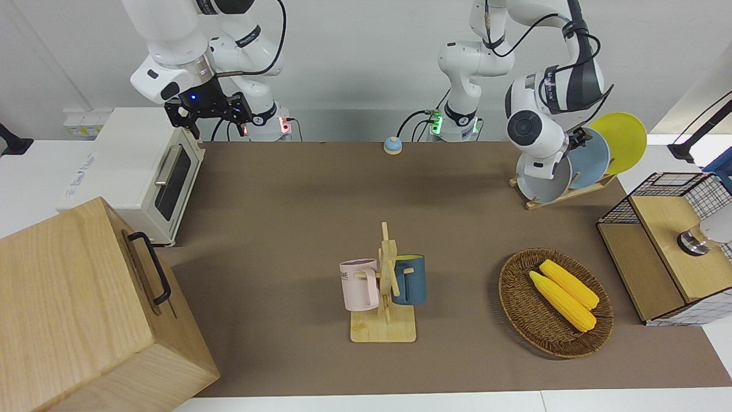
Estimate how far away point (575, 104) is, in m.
0.708
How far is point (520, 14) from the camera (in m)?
0.787
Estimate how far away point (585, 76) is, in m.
0.678
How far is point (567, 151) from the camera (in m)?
0.862
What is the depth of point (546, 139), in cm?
72.7
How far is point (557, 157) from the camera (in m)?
0.810
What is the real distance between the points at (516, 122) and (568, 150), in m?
0.227
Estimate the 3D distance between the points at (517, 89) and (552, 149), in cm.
15.4
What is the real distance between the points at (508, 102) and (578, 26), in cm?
18.9
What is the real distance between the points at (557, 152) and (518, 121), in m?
0.152
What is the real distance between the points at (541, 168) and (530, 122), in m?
0.168
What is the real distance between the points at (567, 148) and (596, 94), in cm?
18.2
